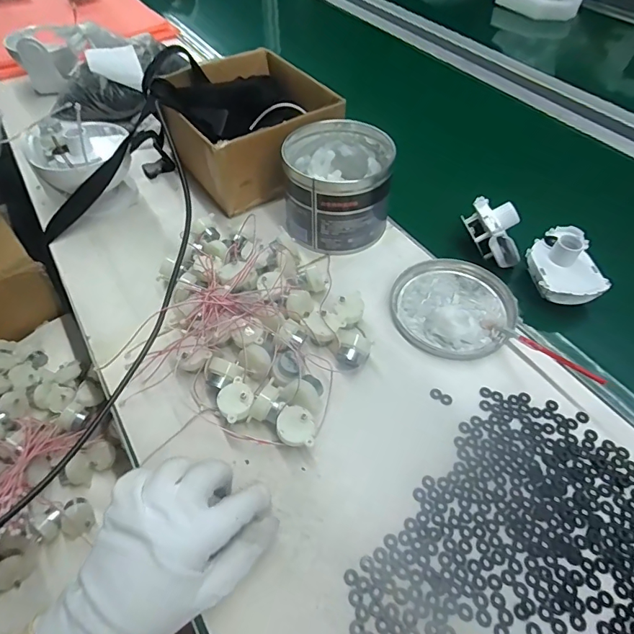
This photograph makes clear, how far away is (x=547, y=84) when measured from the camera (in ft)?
2.67

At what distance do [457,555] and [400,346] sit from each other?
0.625 feet

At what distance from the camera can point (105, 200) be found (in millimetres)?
580

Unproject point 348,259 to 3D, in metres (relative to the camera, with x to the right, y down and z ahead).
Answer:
(0.037, -0.068, 0.516)

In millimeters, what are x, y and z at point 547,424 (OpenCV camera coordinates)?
(207, 97, 389)

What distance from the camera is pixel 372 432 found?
0.39 metres

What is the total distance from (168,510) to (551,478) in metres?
0.30

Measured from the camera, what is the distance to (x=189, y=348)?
1.346 feet

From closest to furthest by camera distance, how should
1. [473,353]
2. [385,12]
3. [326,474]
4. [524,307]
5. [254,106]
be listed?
[326,474] → [473,353] → [524,307] → [254,106] → [385,12]

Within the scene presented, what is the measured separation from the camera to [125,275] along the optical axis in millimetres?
514

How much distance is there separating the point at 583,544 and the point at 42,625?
1.249ft

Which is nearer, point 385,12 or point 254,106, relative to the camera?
point 254,106

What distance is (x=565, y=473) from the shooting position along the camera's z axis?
36.2 cm

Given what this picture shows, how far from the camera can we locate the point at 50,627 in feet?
0.88

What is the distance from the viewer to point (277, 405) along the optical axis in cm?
37.7

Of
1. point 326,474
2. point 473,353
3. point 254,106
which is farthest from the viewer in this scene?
point 254,106

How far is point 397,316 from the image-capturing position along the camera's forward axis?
46.2 cm

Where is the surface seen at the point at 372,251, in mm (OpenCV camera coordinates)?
(67, -80, 523)

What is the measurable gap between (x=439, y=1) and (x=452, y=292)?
1.31 metres

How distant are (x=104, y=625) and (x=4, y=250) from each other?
1.705ft

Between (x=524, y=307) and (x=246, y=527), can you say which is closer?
(x=246, y=527)

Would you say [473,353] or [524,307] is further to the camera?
[524,307]

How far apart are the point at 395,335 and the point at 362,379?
0.203ft
